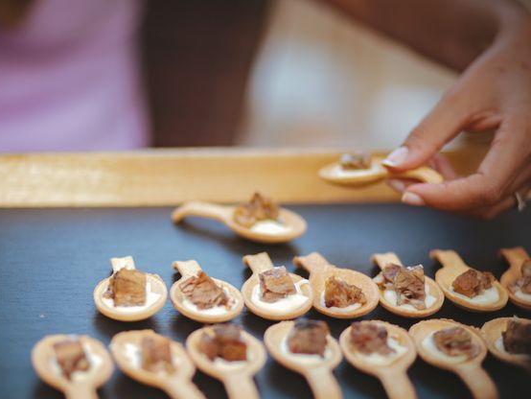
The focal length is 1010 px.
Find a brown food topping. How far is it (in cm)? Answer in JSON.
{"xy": [203, 292], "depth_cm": 53.9}
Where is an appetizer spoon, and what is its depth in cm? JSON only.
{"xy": [247, 233], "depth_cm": 61.7}
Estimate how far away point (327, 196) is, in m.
0.68
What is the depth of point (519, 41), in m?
0.63
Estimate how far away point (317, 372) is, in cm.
49.2
